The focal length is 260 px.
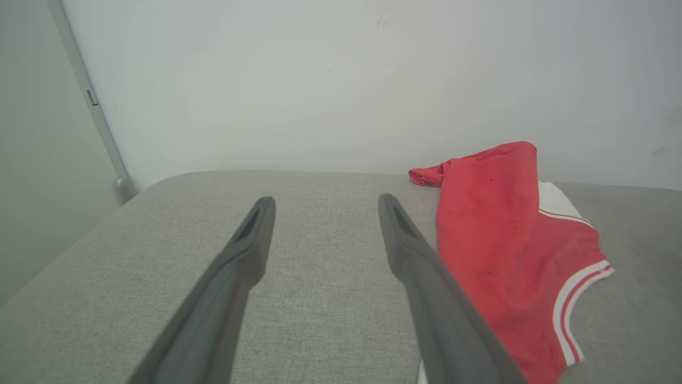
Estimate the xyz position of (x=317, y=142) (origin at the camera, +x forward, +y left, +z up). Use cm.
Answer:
(62.7, 5.1, 10.2)

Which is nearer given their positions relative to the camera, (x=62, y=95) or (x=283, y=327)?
(x=283, y=327)

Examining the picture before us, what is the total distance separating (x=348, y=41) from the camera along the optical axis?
1.720 feet

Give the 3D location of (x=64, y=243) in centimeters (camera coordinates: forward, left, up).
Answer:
(52.9, 58.8, -12.6)

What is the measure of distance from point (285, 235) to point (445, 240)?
0.18 m

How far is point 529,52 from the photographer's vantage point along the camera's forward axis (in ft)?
1.71

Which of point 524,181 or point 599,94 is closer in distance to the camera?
point 524,181

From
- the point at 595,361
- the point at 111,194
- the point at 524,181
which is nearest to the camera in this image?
the point at 595,361

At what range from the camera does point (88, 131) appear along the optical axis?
0.58 metres

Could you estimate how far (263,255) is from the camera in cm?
8.5

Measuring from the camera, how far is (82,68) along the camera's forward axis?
545mm

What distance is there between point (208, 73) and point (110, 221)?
1.176 feet

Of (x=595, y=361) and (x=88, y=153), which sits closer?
(x=595, y=361)

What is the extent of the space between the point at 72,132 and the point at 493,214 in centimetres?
81.2

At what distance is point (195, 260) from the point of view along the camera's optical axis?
0.914 ft

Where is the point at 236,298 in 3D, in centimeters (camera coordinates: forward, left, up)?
(6.8, 2.7, -3.0)

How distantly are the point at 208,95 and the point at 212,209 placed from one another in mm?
341

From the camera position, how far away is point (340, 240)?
12.01 inches

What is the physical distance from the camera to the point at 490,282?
0.23 m

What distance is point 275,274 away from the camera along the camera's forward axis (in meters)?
0.26

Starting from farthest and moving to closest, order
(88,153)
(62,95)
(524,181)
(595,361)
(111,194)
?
1. (111,194)
2. (88,153)
3. (62,95)
4. (524,181)
5. (595,361)

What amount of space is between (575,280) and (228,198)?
437mm

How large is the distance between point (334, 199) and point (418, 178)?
6.21 inches
